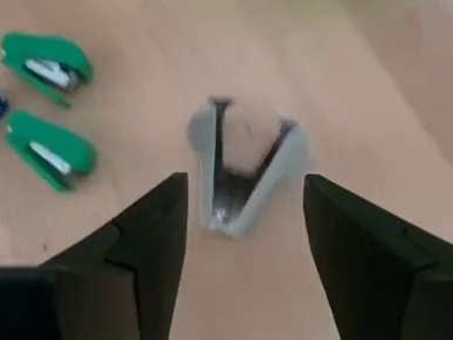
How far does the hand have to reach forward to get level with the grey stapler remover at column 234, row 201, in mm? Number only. 49
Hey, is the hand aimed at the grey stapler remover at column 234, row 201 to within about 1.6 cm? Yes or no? no
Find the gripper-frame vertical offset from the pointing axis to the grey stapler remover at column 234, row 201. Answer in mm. down by 32
